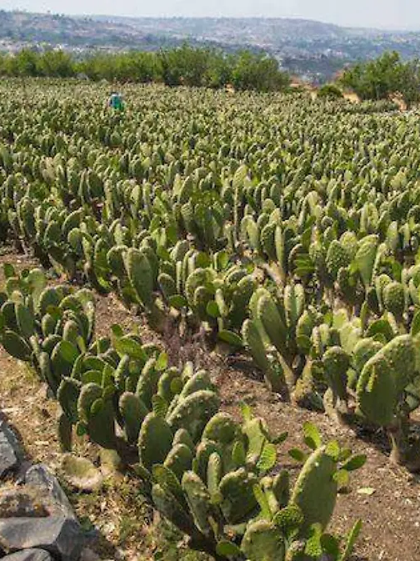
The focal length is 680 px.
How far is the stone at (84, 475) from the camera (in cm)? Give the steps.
Opposite edges: (59, 461), (102, 485)
Real size ≈ 24.8 cm
Size in the image = sqrt((102 - 59)^2 + (485 - 461)^2) = 49 px
Distance from the camera = focal length * real size / size in the image = 680 * 24.8 / 49 = 344.2 cm
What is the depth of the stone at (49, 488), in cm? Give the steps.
Opposite edges: (31, 465), (75, 518)
Real size ≈ 29.6 cm
Size in the image = sqrt((75 - 31)^2 + (518 - 465)^2) = 69 px
Distance from the camera = focal length * real size / size in the image = 680 * 29.6 / 69 = 291.7 cm
